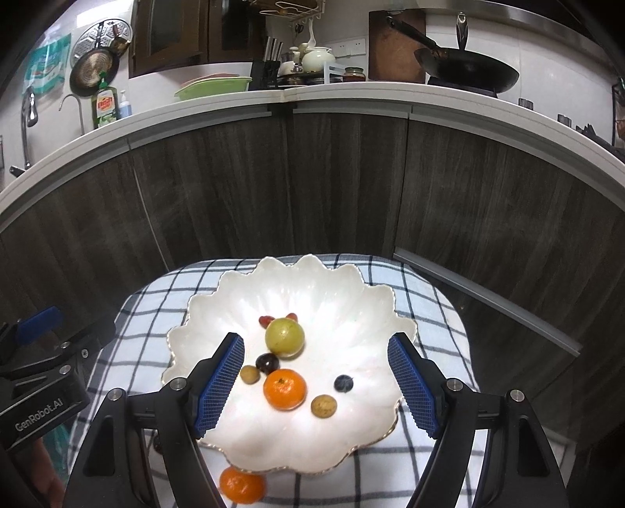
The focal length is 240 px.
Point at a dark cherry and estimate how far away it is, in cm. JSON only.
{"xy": [268, 362], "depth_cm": 25.9}
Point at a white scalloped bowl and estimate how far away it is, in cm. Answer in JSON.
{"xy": [348, 320], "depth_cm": 32.1}
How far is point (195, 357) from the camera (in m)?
0.253
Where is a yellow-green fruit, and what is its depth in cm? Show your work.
Location: (285, 334)
Opposite edges: (284, 317), (284, 358)
Apparent size = 358 - 317 = 41 px
Physical size ~ 4.8 cm
Distance from the camera = focal length * physical size / apparent size = 240 * 4.8 / 41 = 28.1 cm
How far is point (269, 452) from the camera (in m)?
0.177
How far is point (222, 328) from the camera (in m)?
0.305
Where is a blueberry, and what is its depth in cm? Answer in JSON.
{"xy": [343, 383], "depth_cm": 24.4}
